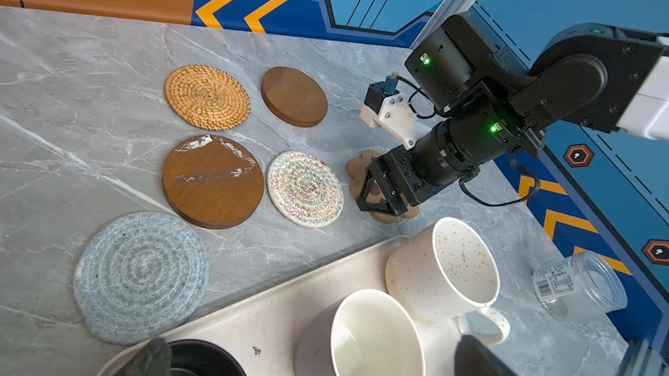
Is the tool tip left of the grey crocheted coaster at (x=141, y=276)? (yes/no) No.
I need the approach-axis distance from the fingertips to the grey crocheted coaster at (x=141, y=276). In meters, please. 0.146
